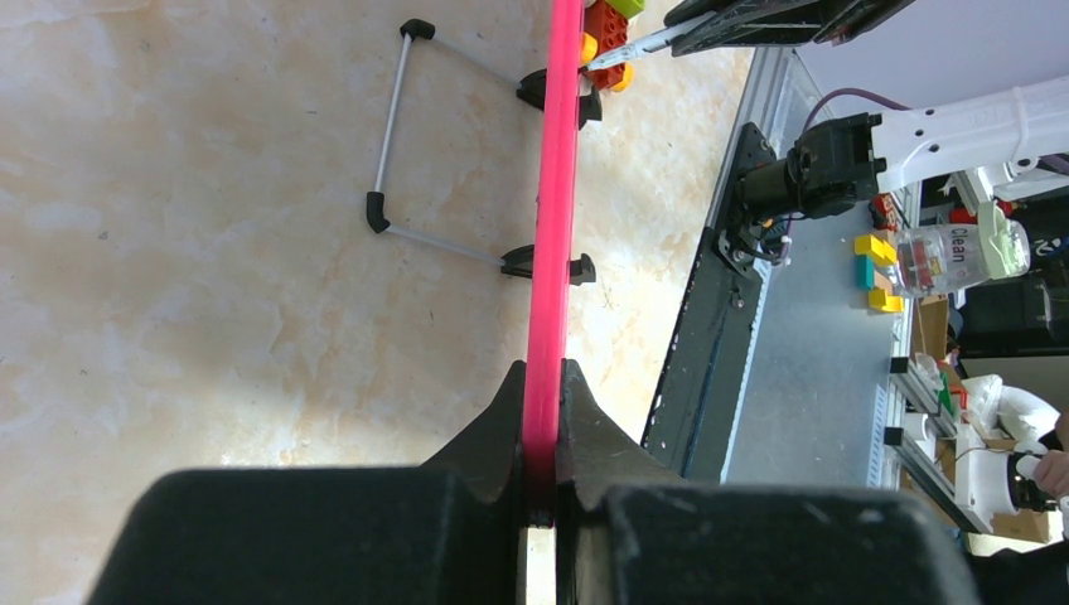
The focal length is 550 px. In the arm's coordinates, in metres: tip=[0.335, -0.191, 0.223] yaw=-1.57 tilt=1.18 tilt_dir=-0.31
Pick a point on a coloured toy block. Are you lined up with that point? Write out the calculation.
Coloured toy block: at (606, 24)
Going straight down, the gripper lands at: (324, 393)
Error right in the image ≈ 0.204 m
Error up in the image ≈ 0.325 m
Image right, in the arm's axes = (cos(yaw), sin(yaw)) = (cos(-1.57), sin(-1.57)) = (0.001, -1.000)
Image up, in the arm's axes = (-sin(yaw), cos(yaw)) = (1.000, 0.001)
Move = error right × image right + error up × image up = 0.204 × (0.001, -1.000) + 0.325 × (1.000, 0.001) = (0.325, -0.204) m
Goal = tip + move = (0.335, -0.191) + (0.325, -0.204) = (0.660, -0.395) m
Length of the move = √(0.325² + (-0.204)²) = 0.384 m
Lined up (within 0.02 m)? 0.384 ≥ 0.02, so no
